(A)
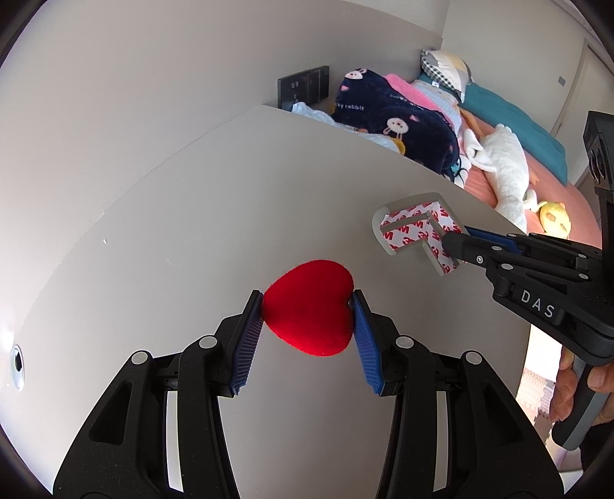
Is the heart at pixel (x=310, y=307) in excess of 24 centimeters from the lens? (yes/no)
No
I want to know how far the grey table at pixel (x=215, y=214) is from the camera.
22.0 centimeters
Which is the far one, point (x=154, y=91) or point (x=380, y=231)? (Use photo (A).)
Point (x=154, y=91)
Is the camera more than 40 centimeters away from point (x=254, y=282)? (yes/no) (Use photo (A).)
No
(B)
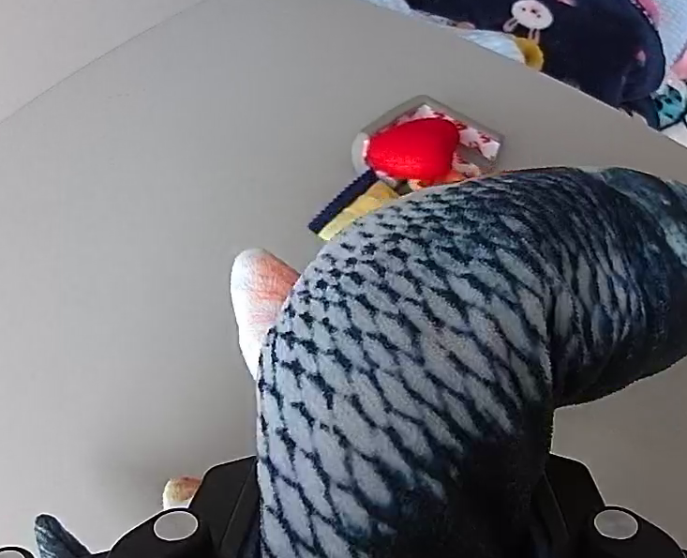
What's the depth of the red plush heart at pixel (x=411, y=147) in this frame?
27.9 centimeters
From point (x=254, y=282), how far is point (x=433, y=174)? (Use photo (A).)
26.2 centimeters
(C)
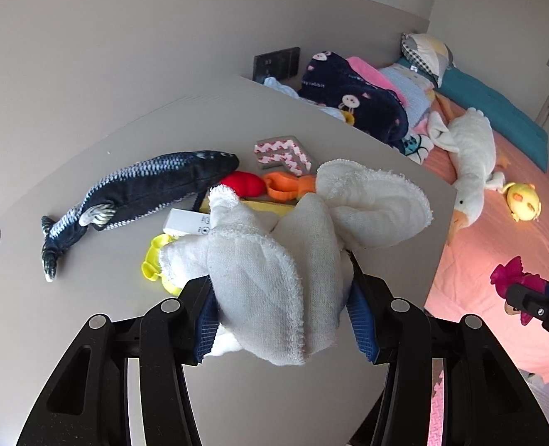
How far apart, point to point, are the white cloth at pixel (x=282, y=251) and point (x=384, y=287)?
4.3 centimeters
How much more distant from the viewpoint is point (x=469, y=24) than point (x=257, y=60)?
87.3 centimeters
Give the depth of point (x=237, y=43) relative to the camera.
42.8 centimeters
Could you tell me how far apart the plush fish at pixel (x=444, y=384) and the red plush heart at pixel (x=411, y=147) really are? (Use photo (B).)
21.9 centimeters
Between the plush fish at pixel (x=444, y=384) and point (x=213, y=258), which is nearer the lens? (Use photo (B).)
The plush fish at pixel (x=444, y=384)
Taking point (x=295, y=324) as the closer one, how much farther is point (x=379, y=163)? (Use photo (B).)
19.7 centimeters
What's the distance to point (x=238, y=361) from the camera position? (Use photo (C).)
19.1 centimeters
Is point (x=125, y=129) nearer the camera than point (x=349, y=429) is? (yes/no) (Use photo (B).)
No
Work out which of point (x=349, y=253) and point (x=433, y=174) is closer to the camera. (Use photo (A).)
Point (x=349, y=253)
